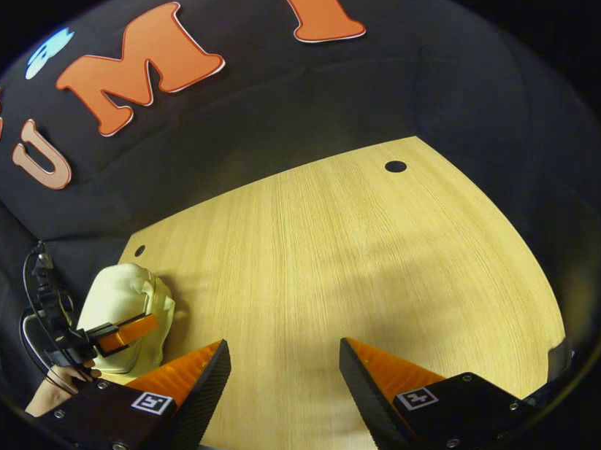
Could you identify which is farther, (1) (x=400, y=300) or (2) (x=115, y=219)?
(2) (x=115, y=219)

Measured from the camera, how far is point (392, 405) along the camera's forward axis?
6.2cm

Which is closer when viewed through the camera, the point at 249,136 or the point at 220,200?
the point at 249,136

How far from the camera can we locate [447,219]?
1.333 feet

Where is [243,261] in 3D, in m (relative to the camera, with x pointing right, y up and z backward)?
(-0.123, -0.089, -0.487)

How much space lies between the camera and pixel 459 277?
315mm

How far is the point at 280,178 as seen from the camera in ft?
2.143

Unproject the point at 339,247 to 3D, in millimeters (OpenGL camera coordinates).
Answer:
(75, -47, -432)

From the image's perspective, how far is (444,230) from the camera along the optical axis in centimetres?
39.2

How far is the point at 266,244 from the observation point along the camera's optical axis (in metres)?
0.497

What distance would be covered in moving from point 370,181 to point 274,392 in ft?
1.713

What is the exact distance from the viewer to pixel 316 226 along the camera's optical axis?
485 mm

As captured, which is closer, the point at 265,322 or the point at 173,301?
the point at 265,322

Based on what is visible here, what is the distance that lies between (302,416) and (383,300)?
23.8 cm

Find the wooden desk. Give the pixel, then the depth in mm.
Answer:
(364, 281), 370 mm

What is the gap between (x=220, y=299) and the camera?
0.430 metres

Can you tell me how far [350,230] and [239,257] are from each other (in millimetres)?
248

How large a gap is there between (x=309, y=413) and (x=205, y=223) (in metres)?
0.589
